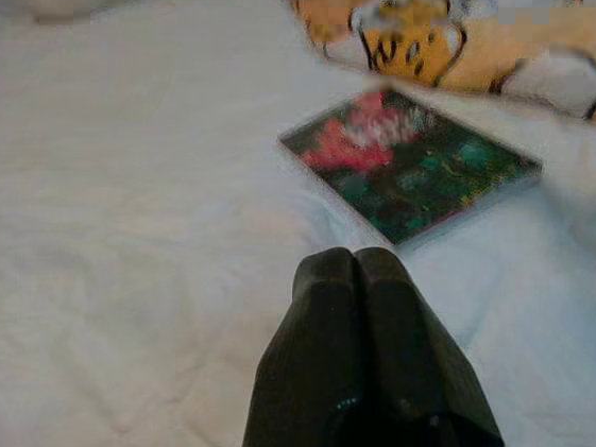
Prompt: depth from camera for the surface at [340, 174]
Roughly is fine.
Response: About 365 mm from the camera.

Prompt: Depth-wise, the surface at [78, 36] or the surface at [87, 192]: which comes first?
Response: The surface at [87, 192], it seems.

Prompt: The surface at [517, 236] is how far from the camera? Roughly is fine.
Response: 291 mm or so.

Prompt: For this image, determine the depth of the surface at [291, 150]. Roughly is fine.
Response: Estimated at 412 mm.

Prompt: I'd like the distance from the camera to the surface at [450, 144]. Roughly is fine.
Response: Looks like 363 mm.

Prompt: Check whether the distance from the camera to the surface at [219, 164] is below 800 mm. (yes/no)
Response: Yes

